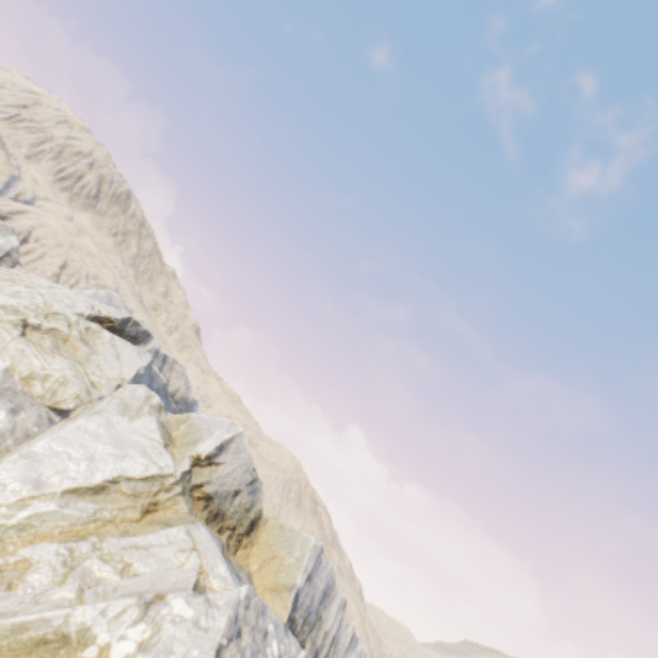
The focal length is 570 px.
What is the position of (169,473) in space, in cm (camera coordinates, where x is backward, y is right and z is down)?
(-2302, -605, 555)

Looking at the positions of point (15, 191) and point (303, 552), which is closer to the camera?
point (303, 552)

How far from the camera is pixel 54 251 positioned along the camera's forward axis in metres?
64.5

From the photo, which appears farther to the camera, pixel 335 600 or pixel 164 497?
pixel 335 600

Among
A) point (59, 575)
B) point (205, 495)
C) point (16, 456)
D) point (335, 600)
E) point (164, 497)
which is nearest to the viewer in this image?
point (59, 575)

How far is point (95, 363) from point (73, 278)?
38.3 m

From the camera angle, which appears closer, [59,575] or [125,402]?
[59,575]

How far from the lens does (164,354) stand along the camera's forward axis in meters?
41.4

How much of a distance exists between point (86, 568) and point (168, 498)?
13.0 feet

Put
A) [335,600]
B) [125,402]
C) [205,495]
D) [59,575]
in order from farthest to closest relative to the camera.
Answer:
[335,600] > [125,402] > [205,495] > [59,575]

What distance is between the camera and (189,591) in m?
16.3

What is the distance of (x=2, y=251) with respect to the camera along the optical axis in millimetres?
33217

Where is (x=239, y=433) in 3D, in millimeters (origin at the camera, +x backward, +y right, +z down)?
(-25821, -3852, 4523)

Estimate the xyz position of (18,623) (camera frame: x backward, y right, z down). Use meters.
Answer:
(-14.07, -6.98, 6.66)

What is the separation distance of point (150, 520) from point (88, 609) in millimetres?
8099

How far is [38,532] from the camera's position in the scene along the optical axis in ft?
66.0

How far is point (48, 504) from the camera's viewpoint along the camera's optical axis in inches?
807

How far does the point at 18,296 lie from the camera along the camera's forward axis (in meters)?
30.1

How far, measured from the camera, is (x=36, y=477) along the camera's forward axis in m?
21.1

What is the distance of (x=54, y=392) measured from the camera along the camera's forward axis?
2719 cm

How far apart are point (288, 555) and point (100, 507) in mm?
8515

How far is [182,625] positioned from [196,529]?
678 centimetres

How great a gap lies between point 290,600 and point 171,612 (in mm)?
10166
